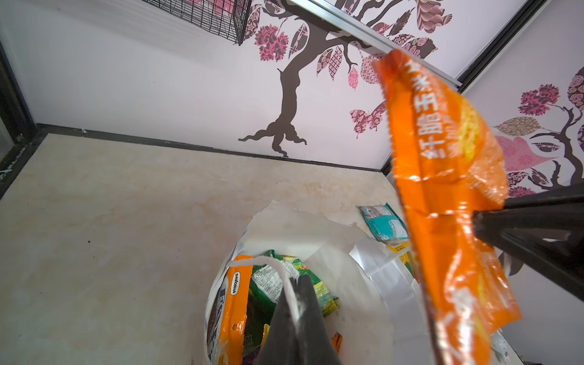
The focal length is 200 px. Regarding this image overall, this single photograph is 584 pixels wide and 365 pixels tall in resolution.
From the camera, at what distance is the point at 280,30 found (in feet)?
1.627

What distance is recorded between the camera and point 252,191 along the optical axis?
0.569 meters

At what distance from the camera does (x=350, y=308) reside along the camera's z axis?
0.961 feet

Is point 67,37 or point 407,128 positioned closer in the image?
point 407,128

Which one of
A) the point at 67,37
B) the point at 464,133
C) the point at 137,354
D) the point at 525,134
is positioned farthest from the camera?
the point at 525,134

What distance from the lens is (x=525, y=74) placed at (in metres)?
0.636

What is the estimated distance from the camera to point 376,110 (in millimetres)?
780

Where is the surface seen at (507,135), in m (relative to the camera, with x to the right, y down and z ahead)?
(0.690, -0.116, 0.663)

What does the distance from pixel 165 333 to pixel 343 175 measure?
0.680 metres

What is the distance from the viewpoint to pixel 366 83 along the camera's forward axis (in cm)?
68.4

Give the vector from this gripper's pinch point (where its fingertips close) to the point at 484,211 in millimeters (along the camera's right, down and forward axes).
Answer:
(131, -27, 47)

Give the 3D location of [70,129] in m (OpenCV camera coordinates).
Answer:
(-0.525, -0.096, 0.475)

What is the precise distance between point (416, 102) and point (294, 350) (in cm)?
10.3

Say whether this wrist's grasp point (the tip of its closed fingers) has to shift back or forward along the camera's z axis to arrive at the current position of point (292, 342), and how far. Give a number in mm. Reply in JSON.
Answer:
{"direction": "back", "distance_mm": 34}

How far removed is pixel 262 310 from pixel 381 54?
0.698 metres

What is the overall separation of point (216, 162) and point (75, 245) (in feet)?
1.037

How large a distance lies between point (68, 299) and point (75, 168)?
0.248m

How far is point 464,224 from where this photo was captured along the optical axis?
3.29 inches

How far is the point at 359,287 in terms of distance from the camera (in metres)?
0.282

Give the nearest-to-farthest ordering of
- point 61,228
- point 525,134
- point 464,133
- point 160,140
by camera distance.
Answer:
point 464,133, point 61,228, point 160,140, point 525,134

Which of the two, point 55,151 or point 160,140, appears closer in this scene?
point 55,151

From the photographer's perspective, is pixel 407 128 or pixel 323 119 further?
pixel 323 119

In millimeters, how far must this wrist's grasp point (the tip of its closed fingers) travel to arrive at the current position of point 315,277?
259

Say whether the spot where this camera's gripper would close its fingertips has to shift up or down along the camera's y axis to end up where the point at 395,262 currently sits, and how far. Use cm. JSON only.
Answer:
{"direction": "down", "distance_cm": 5.0}

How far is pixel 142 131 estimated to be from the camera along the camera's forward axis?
0.541 m

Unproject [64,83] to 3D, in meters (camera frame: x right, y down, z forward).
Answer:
(-0.486, -0.176, 0.428)

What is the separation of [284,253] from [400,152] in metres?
0.254
